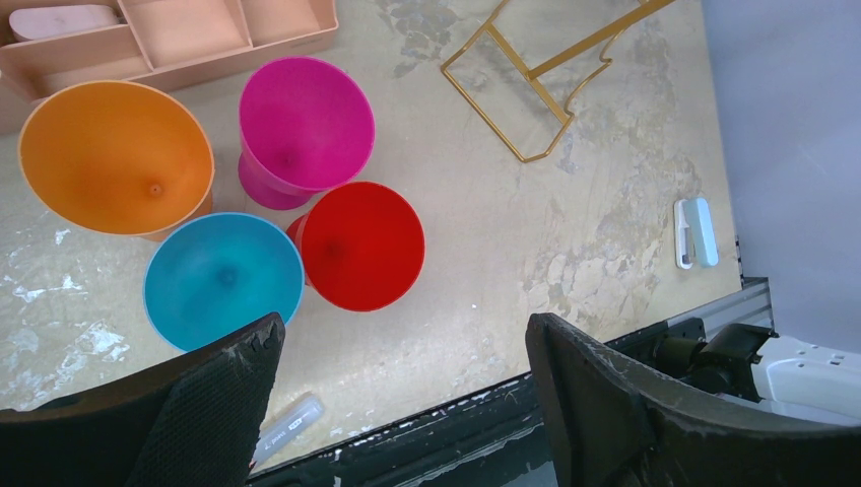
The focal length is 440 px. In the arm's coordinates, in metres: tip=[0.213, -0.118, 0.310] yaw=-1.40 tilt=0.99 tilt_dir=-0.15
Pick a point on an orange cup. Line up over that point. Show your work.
Orange cup: pixel (115, 151)
Going straight down, the gripper lands at: (328, 304)
Gap right in the picture ≈ -0.126 m
Gap up in the picture ≈ 0.097 m
Picture right, in the arm's axes = (cos(yaw), sin(yaw)) = (cos(-1.40), sin(-1.40)) = (0.170, -0.985)
Picture up, in the arm's axes = (-sin(yaw), cos(yaw)) = (0.985, 0.170)
Move = gap right · picture right + gap up · picture up = -0.126 · (0.170, -0.985) + 0.097 · (0.985, 0.170) = (0.074, 0.141) m
New position = tip + move = (0.213, -0.118) + (0.074, 0.141) = (0.287, 0.023) m
Length of the move = √(0.074² + 0.141²) = 0.159 m
Already lined up (within 0.02 m)? 0.159 ≥ 0.02, so no
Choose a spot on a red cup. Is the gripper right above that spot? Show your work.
Red cup: pixel (356, 235)
Going straight down, the gripper lands at: (328, 304)
Gap right in the picture ≈ 0.036 m
Gap up in the picture ≈ 0.052 m
Picture right, in the arm's axes = (cos(yaw), sin(yaw)) = (cos(-1.40), sin(-1.40)) = (0.170, -0.985)
Picture up, in the arm's axes = (-sin(yaw), cos(yaw)) = (0.985, 0.170)
Move = gap right · picture right + gap up · picture up = 0.036 · (0.170, -0.985) + 0.052 · (0.985, 0.170) = (0.057, -0.027) m
New position = tip + move = (0.213, -0.118) + (0.057, -0.027) = (0.270, -0.145) m
Length of the move = √(0.057² + (-0.027)²) = 0.063 m
Lined up (within 0.02 m)? 0.063 ≥ 0.02, so no
